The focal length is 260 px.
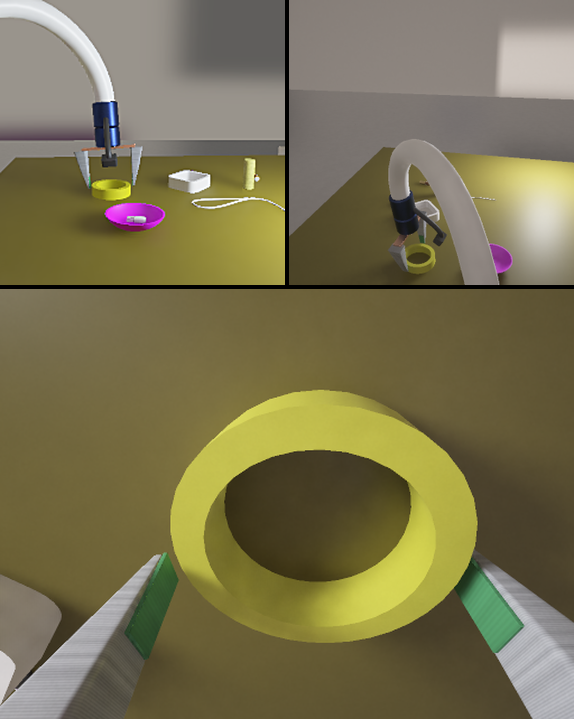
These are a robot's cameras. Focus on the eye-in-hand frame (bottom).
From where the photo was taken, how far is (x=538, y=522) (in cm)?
10.1

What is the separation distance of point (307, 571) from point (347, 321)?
98 millimetres

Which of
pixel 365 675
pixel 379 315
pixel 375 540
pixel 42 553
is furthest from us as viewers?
pixel 365 675

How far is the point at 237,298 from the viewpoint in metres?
0.07

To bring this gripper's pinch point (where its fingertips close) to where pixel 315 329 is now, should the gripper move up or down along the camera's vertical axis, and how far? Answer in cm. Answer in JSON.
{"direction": "up", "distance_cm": 7.4}

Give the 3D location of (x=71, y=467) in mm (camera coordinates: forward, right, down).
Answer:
(106, -87, -15)

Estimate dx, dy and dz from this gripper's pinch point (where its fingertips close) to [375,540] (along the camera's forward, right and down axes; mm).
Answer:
(9, 28, -8)

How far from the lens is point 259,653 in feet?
0.54

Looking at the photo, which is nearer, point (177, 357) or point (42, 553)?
point (177, 357)

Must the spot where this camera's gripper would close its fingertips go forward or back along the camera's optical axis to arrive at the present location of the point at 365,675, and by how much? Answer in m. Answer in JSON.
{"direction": "forward", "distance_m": 0.065}

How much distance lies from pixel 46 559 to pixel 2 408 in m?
0.08

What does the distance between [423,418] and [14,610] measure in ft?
0.71

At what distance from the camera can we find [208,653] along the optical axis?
17.1cm

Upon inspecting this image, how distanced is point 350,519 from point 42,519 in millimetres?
141

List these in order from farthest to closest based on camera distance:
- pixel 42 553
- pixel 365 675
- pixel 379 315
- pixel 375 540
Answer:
pixel 365 675
pixel 42 553
pixel 375 540
pixel 379 315

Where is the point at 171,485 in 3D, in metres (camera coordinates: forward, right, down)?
(0.107, -0.047, -0.008)

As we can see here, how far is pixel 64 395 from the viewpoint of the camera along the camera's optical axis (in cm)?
9.1

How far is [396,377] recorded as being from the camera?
0.261 ft

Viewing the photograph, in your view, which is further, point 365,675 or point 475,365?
point 365,675

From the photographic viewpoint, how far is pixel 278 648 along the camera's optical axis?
161 millimetres

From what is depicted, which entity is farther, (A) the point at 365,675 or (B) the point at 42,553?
(A) the point at 365,675

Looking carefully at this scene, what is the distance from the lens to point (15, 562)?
141 millimetres

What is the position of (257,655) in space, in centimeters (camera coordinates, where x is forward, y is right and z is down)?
(16.7, -1.9, 9.7)

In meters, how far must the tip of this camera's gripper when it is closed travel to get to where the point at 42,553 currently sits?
0.14

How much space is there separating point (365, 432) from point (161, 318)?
0.07 m

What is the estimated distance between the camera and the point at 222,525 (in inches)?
4.26
